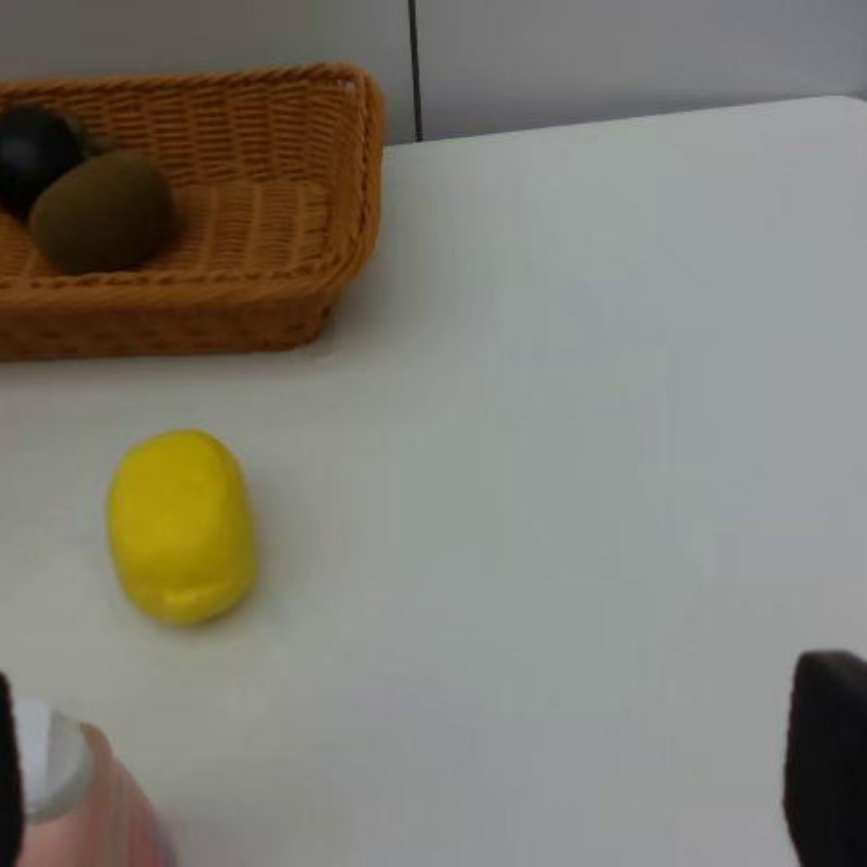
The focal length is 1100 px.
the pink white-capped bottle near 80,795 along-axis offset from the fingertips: 14.0 centimeters
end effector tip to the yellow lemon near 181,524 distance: 29.9 centimeters
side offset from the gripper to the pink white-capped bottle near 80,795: 7.6 centimeters to the left
